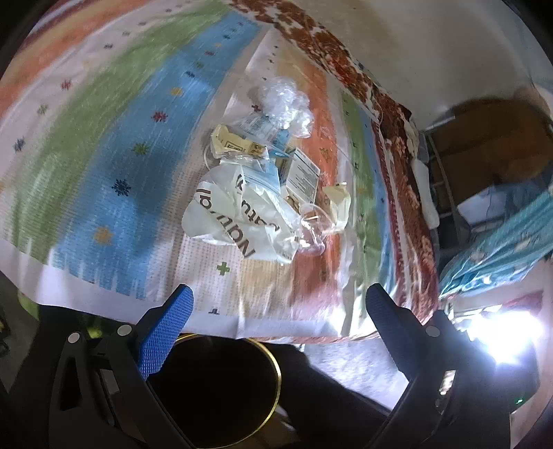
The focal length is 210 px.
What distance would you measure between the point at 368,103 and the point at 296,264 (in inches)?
36.59

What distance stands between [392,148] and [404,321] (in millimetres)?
1058

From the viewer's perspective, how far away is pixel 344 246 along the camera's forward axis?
421mm

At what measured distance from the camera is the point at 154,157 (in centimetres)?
22.0

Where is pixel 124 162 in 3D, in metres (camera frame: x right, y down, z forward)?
(-0.183, -0.078, 0.193)

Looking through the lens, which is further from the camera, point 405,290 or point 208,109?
point 405,290

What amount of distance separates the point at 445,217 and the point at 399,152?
43.5 cm

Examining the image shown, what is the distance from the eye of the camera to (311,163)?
38.0cm

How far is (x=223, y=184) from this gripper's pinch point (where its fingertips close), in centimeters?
12.9

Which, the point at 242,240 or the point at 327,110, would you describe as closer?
the point at 242,240

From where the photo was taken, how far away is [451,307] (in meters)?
1.97

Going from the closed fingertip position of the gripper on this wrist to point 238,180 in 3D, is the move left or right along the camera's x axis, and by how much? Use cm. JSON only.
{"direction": "left", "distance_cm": 4.4}

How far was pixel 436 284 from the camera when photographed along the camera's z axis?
2.438 feet

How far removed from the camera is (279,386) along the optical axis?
0.31 m

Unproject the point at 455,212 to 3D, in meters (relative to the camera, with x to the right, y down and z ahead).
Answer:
(0.945, -0.085, 0.849)

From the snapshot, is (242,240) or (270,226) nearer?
(242,240)

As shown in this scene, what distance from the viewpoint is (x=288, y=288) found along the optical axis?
0.30 metres

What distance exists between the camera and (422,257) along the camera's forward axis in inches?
28.27

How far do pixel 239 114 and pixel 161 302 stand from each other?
1.019ft

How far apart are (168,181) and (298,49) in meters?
0.73

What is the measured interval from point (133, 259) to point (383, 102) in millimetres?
1258

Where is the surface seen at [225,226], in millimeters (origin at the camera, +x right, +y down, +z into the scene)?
(-48, -2, 185)

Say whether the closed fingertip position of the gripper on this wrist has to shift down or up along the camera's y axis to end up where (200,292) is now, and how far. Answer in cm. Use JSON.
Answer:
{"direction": "down", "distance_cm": 3.8}

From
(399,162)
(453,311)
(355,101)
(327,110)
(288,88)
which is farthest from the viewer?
(453,311)

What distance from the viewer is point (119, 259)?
171mm

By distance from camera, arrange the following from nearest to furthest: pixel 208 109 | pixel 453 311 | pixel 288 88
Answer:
pixel 208 109, pixel 288 88, pixel 453 311

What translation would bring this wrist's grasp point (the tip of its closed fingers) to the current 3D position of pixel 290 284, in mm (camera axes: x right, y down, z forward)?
(17, 48, 176)
